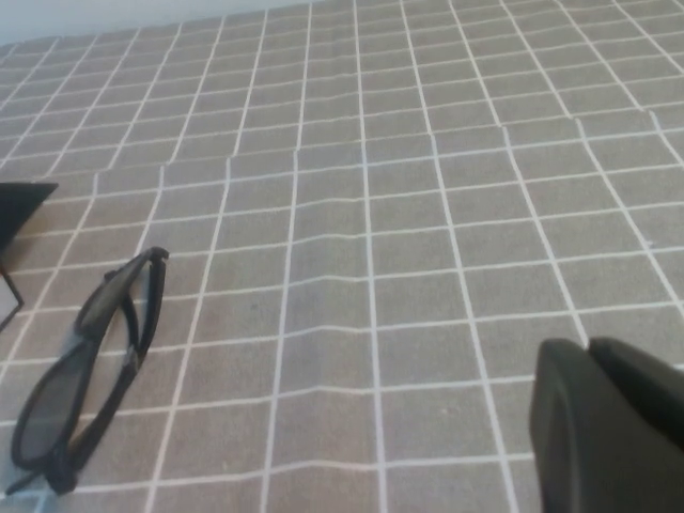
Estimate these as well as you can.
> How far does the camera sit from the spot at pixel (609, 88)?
~20 in
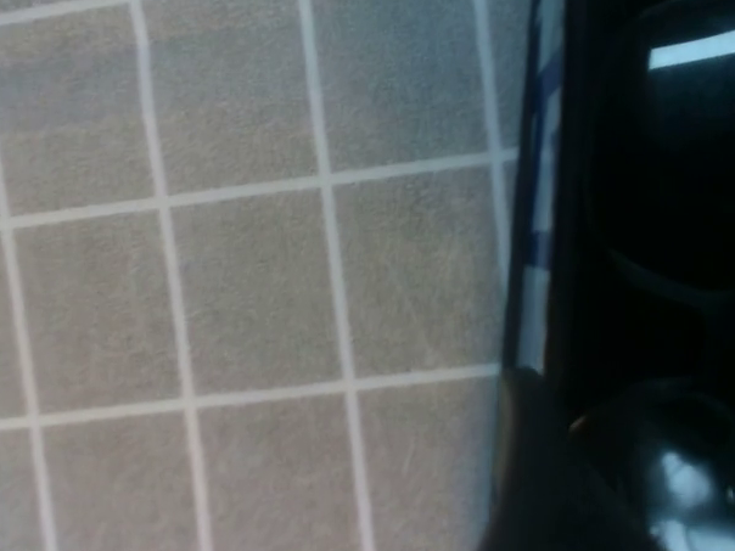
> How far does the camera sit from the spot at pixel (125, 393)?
~7 in
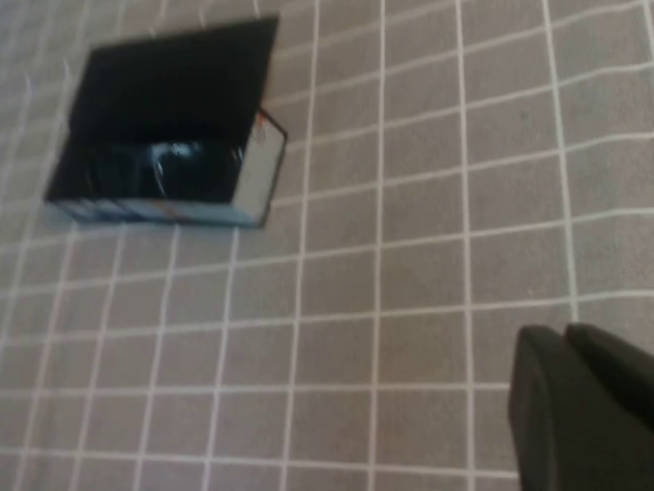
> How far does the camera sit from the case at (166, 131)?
~17 in
